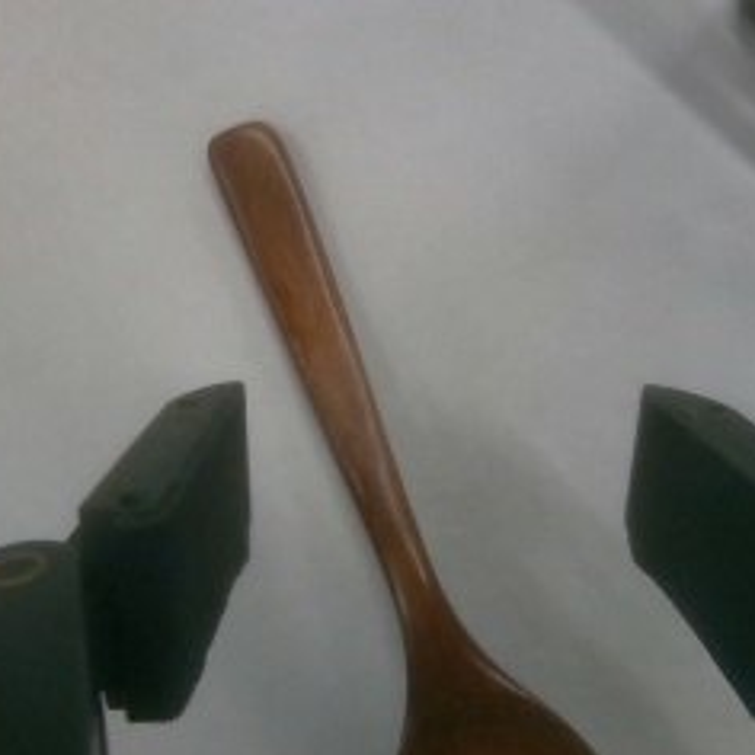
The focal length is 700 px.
<question>what length is the brown wooden handle seen at (257, 180)
Answer in centimeters. Roughly is fine.</question>
<answer>10 cm.</answer>
<question>Determine whether the brown wooden handle seen at (257, 180) is wider than 2.3 cm.</question>
<answer>Nope.</answer>
<question>Measure the wooden spoon seen at (478, 724) to the brown wooden handle seen at (257, 180), straight line. Answer in centimeters. Roughly is fine.</question>
<answer>11 cm.</answer>
